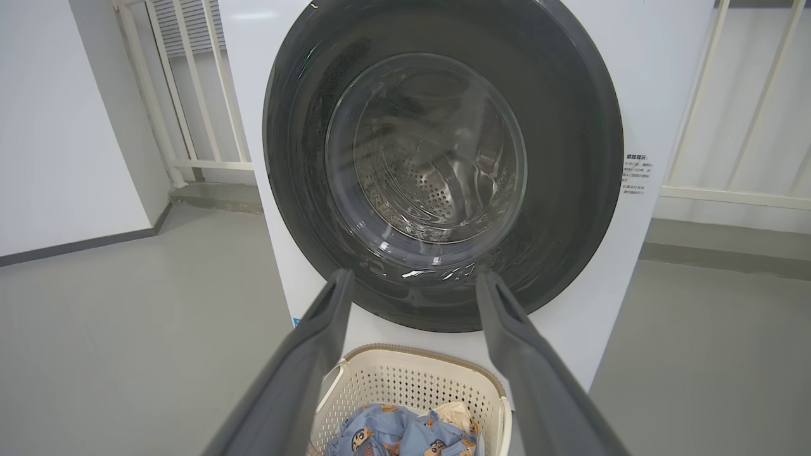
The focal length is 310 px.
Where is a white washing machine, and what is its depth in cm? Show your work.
Position in the image: (463, 122)
Opposite edges: (261, 195), (656, 195)
Apparent span = 656 − 261 = 395 px
Actual span ≈ 57.4 cm
Depth = focal length × actual span ÷ apparent span = 310 × 57.4 ÷ 395 = 45.0 cm
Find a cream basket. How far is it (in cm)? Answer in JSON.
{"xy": [415, 379], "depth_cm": 56.9}
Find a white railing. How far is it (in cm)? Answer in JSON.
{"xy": [727, 195], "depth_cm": 97.1}
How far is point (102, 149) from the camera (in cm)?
123.1
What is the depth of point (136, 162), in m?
1.384
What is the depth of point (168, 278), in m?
1.044
